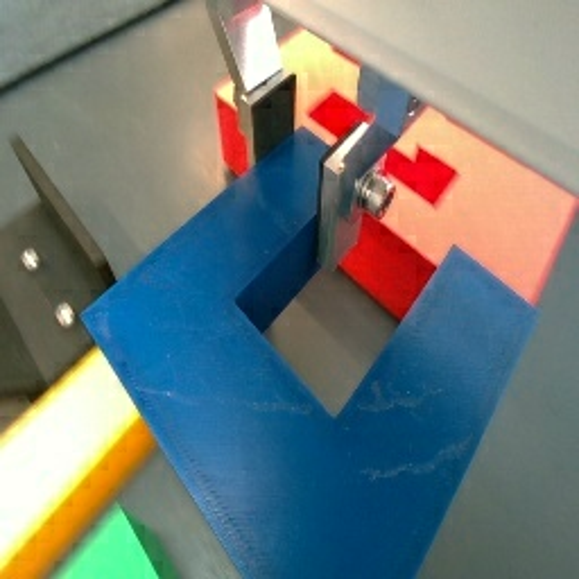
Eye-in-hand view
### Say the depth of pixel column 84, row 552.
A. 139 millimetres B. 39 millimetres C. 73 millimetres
A

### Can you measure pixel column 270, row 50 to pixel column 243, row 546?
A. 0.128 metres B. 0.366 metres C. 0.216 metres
A

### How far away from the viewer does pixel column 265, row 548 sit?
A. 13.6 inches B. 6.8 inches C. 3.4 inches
C

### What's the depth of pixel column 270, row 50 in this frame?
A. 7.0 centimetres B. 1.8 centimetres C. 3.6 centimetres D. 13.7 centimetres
D

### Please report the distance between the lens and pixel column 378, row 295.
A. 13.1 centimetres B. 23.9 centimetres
B

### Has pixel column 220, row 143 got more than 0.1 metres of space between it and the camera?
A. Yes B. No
A

